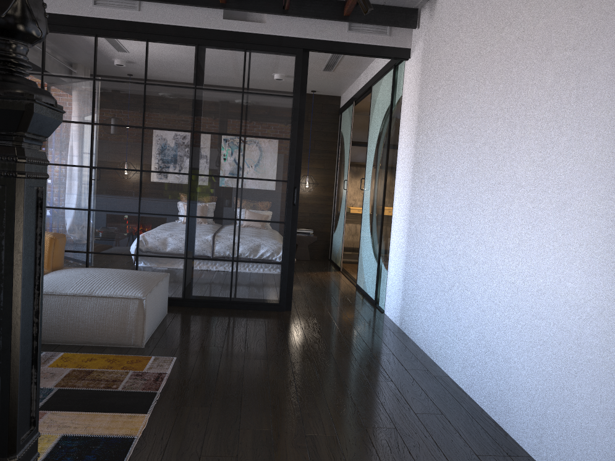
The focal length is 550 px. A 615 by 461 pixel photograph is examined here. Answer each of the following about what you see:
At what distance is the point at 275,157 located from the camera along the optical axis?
4.92 m

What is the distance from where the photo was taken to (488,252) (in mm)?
3033

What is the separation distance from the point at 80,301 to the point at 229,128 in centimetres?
205

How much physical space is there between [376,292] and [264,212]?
59.3 inches

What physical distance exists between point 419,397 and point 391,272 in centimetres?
211

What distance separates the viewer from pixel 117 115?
4.77 meters

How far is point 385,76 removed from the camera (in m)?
5.84

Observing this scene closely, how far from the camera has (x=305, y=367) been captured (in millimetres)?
3454

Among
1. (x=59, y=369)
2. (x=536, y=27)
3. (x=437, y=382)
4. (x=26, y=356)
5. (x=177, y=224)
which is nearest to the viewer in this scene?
(x=26, y=356)

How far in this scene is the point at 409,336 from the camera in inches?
174

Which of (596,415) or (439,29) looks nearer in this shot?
(596,415)

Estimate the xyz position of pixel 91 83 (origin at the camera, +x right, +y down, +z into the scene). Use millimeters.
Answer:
(-1861, -1262, 4726)

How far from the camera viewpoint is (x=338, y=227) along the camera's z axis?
8.42m

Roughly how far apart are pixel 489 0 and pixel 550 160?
4.30 ft

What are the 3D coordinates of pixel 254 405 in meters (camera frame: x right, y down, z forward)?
(-0.27, 0.90, 2.81)

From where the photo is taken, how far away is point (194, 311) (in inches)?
188

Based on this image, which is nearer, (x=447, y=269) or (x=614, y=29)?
(x=614, y=29)

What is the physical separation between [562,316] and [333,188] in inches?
278

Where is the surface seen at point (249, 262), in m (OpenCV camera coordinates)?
(-0.53, 0.29, 4.97)

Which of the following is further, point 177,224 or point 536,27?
point 177,224

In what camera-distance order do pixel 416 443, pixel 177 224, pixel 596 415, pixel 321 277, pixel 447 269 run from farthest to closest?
1. pixel 321 277
2. pixel 177 224
3. pixel 447 269
4. pixel 416 443
5. pixel 596 415

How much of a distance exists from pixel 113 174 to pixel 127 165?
0.15m

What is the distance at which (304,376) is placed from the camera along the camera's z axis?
3.29 metres
